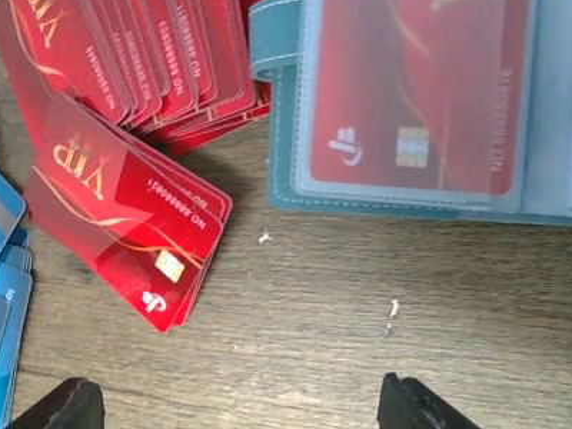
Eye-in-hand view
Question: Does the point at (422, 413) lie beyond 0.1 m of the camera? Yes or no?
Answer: no

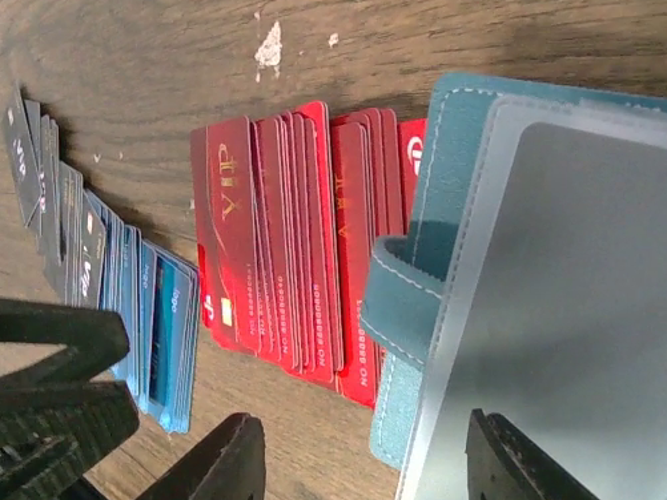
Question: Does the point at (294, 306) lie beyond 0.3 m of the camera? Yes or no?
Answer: no

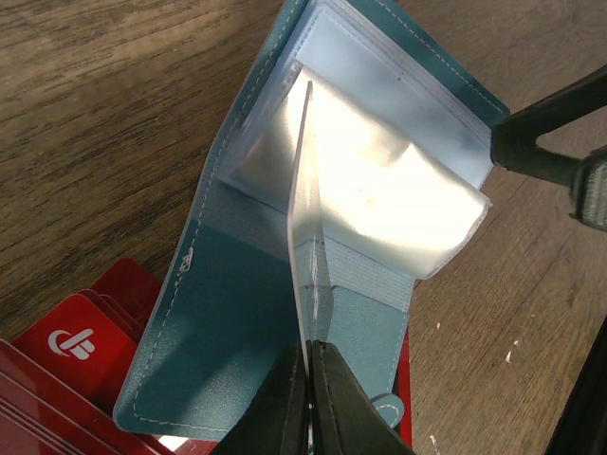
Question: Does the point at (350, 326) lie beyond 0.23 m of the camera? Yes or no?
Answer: no

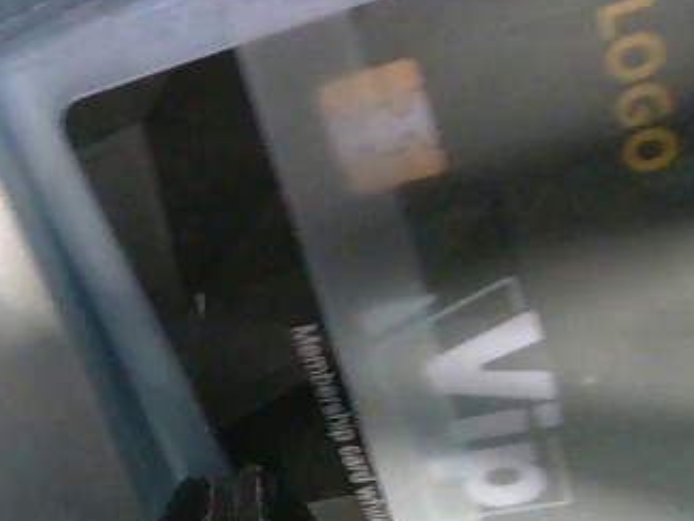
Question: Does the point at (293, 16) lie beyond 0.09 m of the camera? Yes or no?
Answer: no

